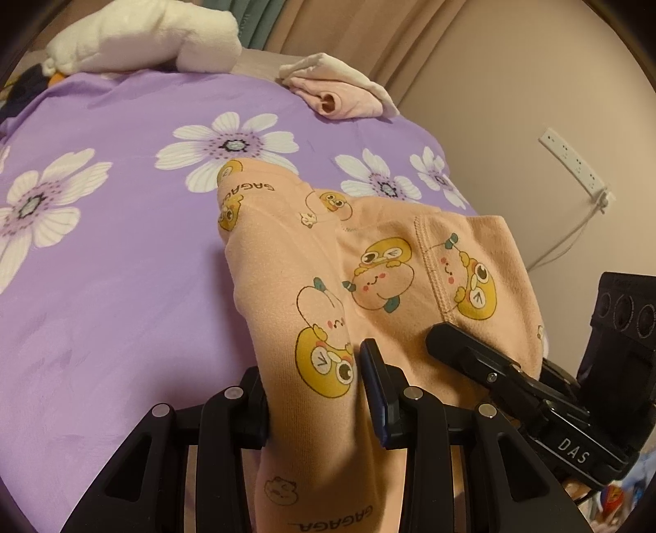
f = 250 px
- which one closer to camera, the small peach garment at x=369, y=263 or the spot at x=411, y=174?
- the small peach garment at x=369, y=263
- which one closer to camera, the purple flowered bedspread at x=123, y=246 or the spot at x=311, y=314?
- the spot at x=311, y=314
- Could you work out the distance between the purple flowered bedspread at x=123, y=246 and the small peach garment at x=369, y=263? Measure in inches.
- 8.6 inches
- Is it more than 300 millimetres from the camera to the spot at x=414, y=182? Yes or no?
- yes
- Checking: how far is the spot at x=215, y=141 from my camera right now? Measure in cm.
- 33.2 centimetres
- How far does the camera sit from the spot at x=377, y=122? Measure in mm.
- 565 millimetres
